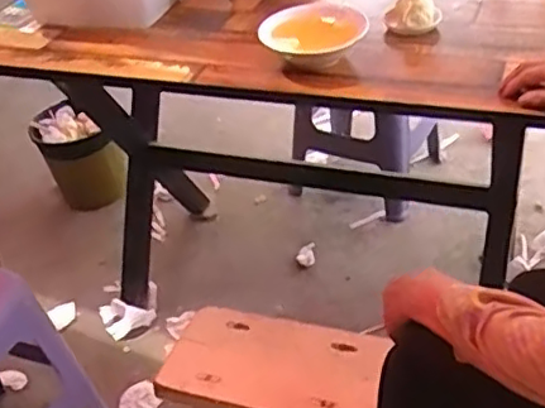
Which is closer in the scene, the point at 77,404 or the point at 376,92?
the point at 376,92

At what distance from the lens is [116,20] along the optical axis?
54.13 inches

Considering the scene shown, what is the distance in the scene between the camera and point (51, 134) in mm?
2037

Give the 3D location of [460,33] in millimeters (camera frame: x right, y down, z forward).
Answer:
(312, -282, 1182)

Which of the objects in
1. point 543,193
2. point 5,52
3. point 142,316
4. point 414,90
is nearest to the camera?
point 414,90

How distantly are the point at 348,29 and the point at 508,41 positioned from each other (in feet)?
0.852

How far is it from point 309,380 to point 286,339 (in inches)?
3.50

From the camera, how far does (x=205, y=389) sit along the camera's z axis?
112.1 cm

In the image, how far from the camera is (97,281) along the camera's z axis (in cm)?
200.9

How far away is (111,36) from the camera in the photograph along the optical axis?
130.3 cm

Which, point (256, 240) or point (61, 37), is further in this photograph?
point (256, 240)

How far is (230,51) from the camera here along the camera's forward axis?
1242 millimetres

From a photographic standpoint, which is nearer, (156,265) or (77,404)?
(77,404)

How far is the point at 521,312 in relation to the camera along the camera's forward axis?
2.216ft

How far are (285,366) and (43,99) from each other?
1.565 metres

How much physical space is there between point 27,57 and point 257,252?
923 millimetres

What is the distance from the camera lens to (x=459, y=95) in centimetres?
101.3

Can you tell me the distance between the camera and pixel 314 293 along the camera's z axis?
1762 mm

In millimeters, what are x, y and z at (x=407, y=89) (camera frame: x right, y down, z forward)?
(197, -167, 1039)

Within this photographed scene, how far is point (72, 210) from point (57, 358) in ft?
3.350

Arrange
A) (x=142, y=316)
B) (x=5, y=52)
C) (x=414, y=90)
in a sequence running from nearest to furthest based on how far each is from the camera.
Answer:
(x=414, y=90) → (x=5, y=52) → (x=142, y=316)

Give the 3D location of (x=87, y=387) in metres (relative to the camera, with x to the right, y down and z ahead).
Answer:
(-0.341, 0.338, 1.331)

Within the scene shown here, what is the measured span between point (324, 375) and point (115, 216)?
4.398 feet
